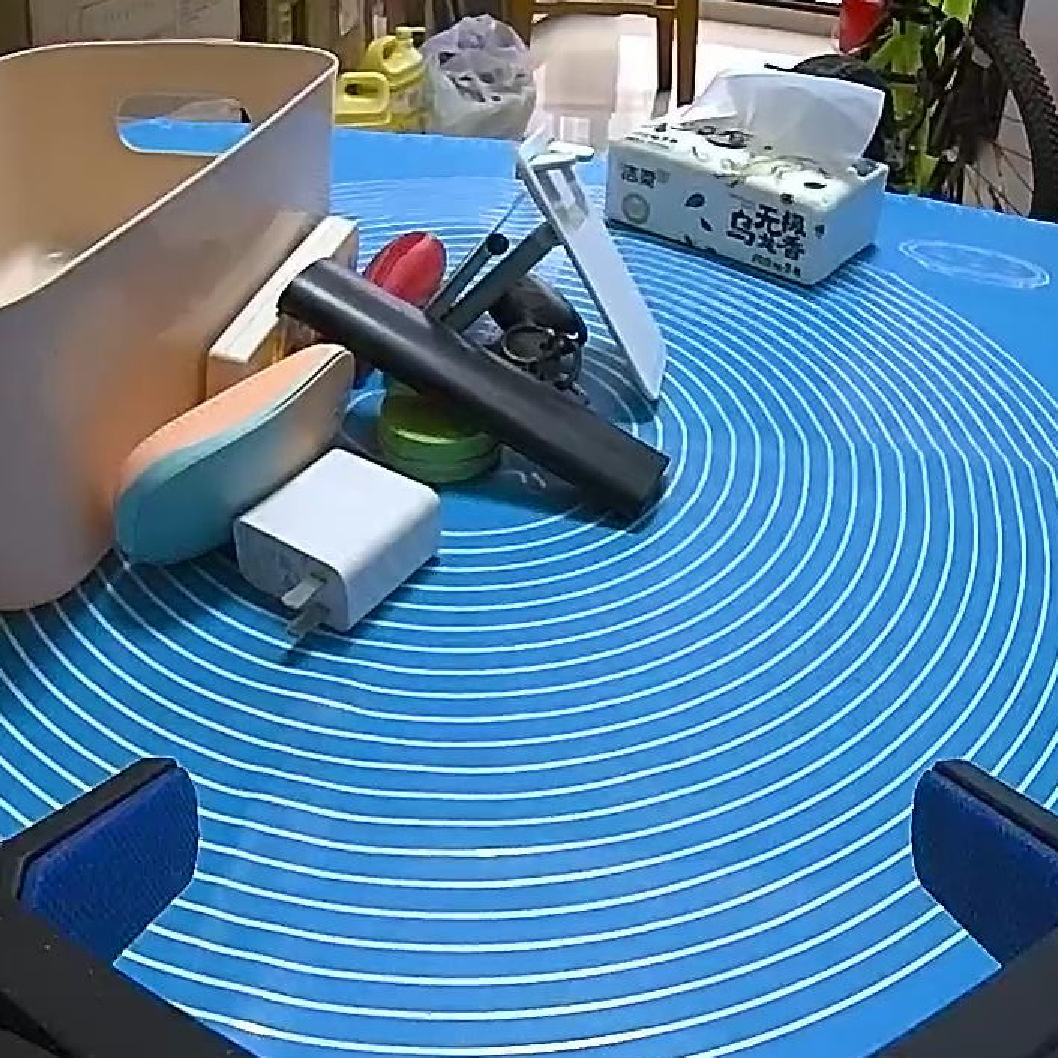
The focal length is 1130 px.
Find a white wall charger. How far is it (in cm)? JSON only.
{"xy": [338, 557], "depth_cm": 34.6}
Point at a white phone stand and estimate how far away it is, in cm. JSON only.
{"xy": [599, 276], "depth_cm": 45.8}
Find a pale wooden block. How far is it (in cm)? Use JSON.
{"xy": [273, 321], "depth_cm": 41.9}
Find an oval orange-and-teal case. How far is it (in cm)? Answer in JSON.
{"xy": [228, 455], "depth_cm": 35.1}
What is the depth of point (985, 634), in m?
0.38
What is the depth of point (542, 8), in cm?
215.6
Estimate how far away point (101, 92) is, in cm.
52.4
